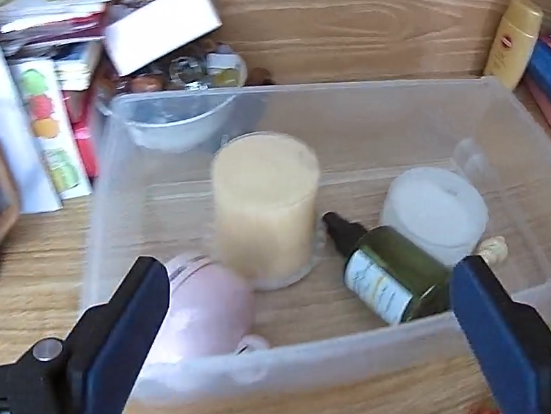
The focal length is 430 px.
Prompt: gripper aperture needed for the pale candle @ (262, 174)?
Response: 4.8 cm

Prompt: how long the pale candle @ (262, 174) is?
Response: 8.5 cm

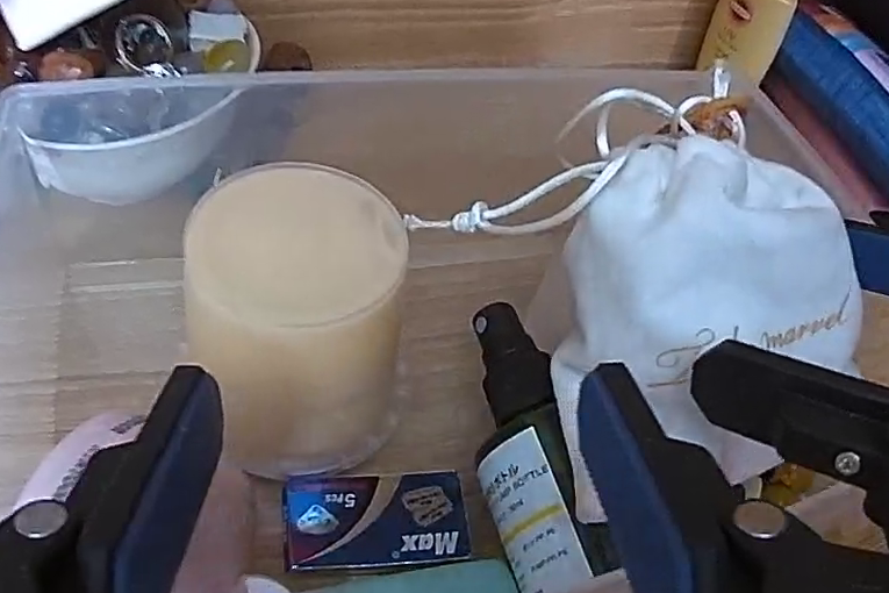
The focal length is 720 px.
Prompt: gripper aperture needed for the cream candle @ (296, 256)?
Response: 4.9 cm

Prompt: how long the cream candle @ (296, 256) is?
Response: 8.1 cm

